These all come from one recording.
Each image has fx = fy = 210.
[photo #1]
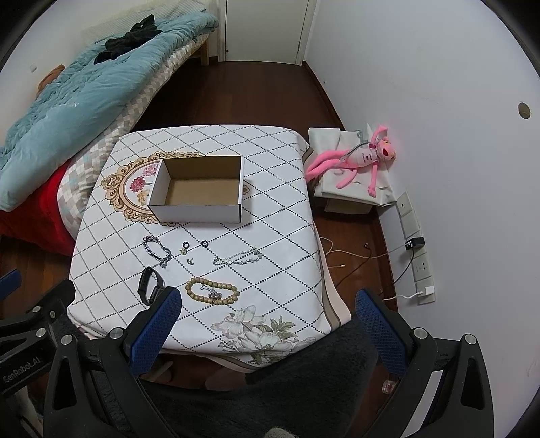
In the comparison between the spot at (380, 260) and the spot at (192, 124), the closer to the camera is the spot at (380, 260).
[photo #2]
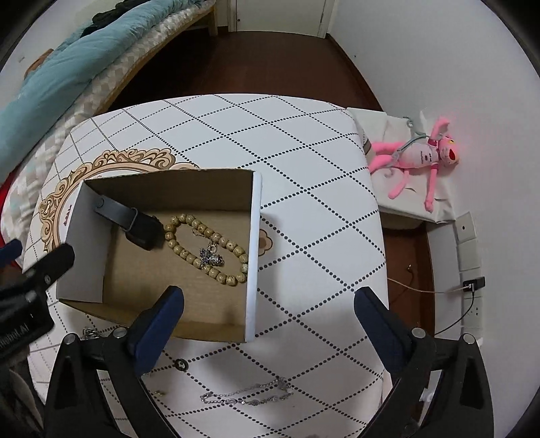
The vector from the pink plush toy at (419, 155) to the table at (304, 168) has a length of 53.7 cm.
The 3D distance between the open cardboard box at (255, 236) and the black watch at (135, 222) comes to 11.4 cm.
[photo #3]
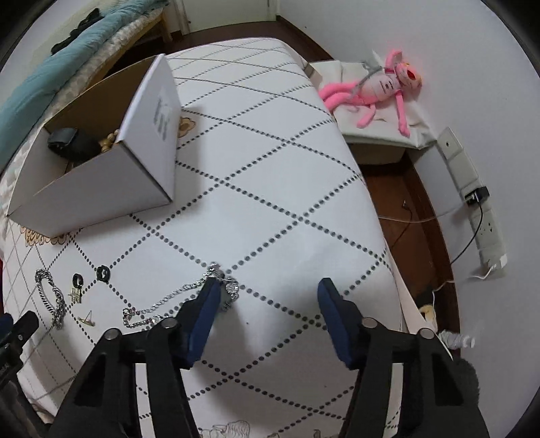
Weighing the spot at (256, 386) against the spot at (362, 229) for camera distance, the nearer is the spot at (256, 386).
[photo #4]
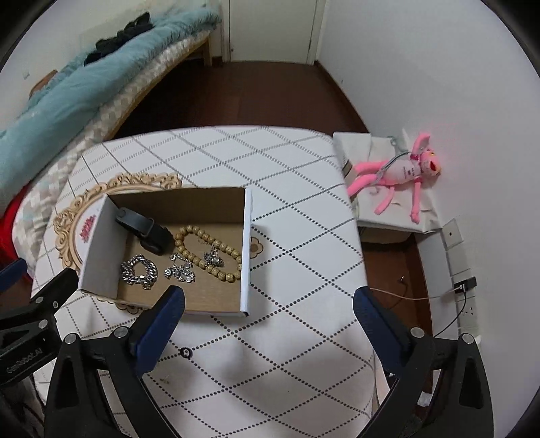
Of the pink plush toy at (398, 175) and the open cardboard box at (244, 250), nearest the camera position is the open cardboard box.
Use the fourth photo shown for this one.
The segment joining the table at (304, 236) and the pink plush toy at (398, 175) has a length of 56.1 cm.
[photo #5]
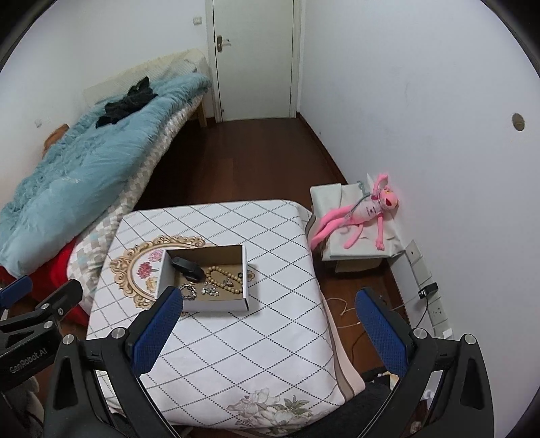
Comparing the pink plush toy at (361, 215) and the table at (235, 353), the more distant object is the pink plush toy.
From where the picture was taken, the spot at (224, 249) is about 43.1 cm away.
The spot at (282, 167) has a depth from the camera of 149.3 cm.
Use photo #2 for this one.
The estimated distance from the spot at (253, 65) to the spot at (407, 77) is 91.4 cm.
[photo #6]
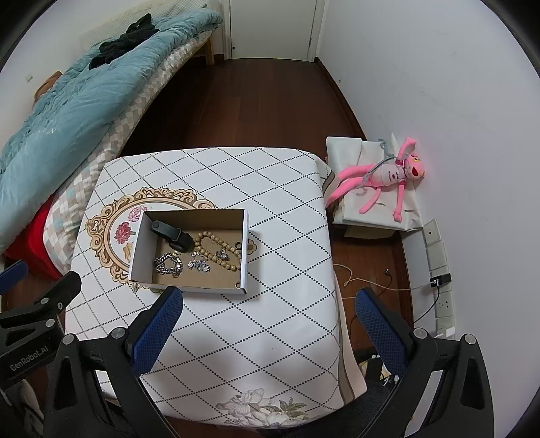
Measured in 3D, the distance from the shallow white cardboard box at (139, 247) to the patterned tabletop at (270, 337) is 25.5 cm.
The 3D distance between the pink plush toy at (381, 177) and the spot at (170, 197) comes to 71.6 cm.
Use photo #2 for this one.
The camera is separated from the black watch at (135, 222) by 15.9 cm.
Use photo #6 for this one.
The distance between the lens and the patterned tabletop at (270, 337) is 30.2 cm.
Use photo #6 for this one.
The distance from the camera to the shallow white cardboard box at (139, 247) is 28.7 cm.
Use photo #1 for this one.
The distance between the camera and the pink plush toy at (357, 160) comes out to 82.5 cm.
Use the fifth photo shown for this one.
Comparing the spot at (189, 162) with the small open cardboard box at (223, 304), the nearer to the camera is the small open cardboard box at (223, 304).
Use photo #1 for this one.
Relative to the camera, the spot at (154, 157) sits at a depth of 47.6 cm.
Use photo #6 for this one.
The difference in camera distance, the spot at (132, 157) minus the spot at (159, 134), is -63.5 cm.
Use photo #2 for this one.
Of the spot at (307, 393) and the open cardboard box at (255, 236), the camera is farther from the spot at (307, 393).
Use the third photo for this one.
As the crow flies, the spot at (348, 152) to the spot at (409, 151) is 64.2 cm.
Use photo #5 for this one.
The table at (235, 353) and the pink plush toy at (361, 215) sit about 75.1 cm from each other.
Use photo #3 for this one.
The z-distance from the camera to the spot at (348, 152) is 16.0 cm.
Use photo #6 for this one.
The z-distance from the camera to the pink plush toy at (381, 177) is 69.6 cm.
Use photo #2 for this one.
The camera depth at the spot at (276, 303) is 18.8 cm.
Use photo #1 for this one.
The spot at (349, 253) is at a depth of 89.3 cm.
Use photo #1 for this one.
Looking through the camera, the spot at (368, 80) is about 80.5 cm away.
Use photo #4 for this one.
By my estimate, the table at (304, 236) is 26.2 cm from the camera.
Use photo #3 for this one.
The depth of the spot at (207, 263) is 13.0 cm.
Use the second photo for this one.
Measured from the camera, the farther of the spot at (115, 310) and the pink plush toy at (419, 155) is the pink plush toy at (419, 155).
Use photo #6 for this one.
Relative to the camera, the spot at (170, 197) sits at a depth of 39.6 cm.
